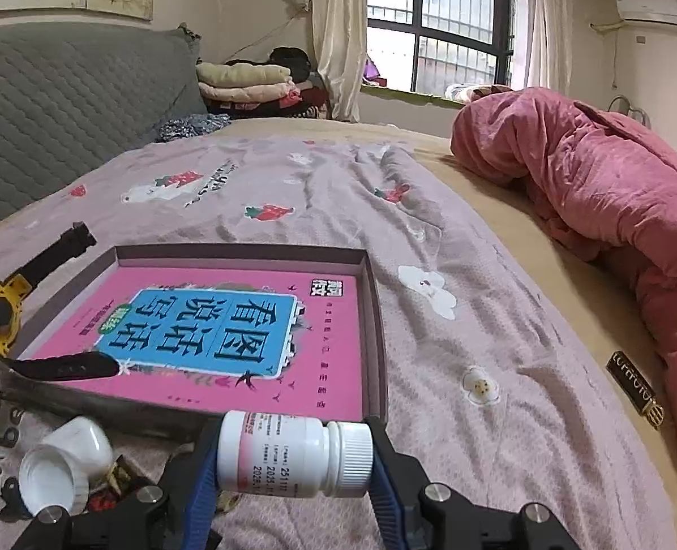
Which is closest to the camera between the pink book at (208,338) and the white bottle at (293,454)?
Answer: The white bottle is the nearer one.
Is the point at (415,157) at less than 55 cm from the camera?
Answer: Nope
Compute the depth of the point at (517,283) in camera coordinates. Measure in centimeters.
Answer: It's roughly 42.2 cm from the lens.
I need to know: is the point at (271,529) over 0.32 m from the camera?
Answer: Nope
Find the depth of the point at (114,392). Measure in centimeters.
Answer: The depth is 20.2 cm.
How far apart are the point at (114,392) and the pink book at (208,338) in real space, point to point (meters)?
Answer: About 0.089 m, straight-line.
